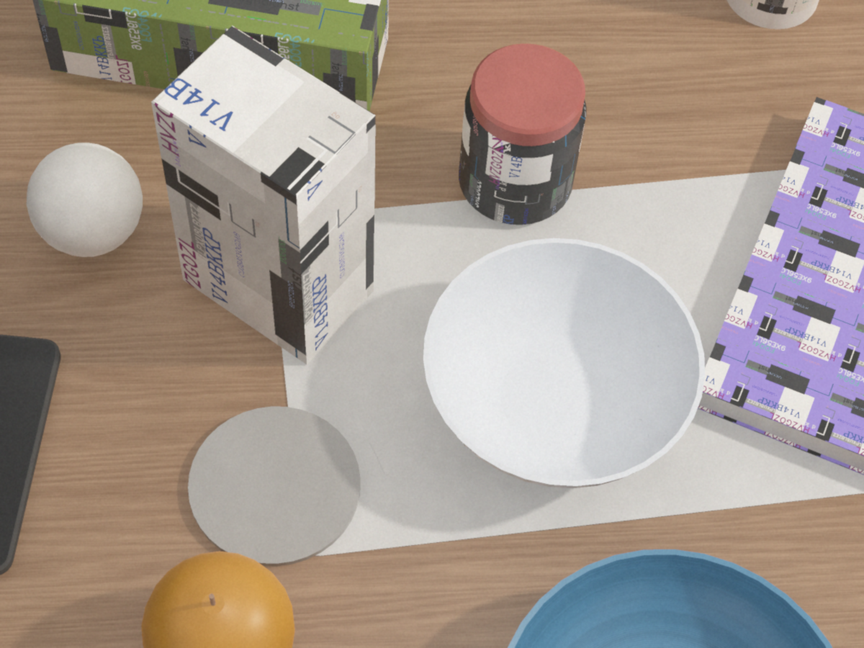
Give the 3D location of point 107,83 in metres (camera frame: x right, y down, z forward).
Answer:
(-0.207, -0.154, 1.056)

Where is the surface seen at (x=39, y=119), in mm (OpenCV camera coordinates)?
(-247, -128, 1039)

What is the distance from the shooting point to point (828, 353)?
0.951 m

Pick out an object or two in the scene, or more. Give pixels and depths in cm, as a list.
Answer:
- bowl [564, 362]: 96.0 cm
- jar [521, 134]: 93.0 cm

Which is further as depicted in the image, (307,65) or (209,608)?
(307,65)

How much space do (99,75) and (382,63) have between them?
0.181 meters

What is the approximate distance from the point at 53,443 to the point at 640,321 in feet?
1.115

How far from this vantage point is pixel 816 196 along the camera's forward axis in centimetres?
100.5

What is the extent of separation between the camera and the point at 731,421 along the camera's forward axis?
0.949m

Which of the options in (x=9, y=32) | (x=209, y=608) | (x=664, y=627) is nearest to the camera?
(x=209, y=608)

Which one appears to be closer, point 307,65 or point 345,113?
point 345,113

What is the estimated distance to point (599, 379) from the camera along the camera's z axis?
956mm

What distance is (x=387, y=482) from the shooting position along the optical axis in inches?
36.32

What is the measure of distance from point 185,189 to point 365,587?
23.5cm

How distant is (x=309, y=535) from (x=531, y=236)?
0.237 m

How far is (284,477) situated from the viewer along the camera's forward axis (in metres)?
0.918

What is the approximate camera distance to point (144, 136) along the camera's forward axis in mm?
1036

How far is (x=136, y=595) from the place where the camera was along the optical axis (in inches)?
34.86
